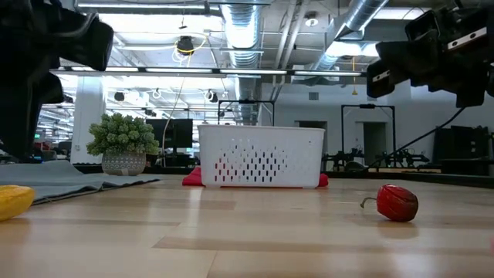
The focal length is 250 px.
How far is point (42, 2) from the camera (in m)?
0.225
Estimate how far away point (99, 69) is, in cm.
28.1
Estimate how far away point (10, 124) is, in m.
0.202
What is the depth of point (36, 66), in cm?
20.6
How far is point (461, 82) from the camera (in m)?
0.372
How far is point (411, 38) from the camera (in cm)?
41.1
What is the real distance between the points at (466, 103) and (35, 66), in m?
0.578
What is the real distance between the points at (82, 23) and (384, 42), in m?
0.362
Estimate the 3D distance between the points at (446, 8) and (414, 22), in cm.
4.2
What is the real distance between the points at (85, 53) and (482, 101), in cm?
56.3
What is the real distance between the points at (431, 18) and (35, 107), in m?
0.521
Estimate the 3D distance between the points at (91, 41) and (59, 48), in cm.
4.0
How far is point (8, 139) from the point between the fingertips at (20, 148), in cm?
1.7
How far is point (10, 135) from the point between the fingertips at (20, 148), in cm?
1.8
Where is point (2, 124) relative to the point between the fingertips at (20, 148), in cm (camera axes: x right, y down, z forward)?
0.1, -2.0, -1.7
